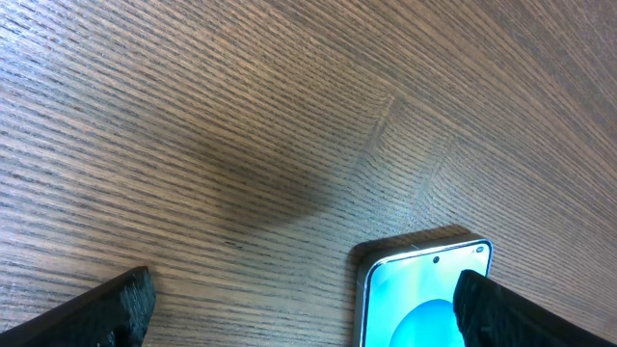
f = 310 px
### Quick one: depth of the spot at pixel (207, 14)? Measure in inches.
3.5

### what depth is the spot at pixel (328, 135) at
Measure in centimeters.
11.2

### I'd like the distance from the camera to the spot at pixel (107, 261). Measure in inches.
3.7

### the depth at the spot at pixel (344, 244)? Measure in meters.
0.126

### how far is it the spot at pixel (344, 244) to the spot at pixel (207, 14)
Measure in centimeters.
9.3

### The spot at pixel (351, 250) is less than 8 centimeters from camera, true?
No

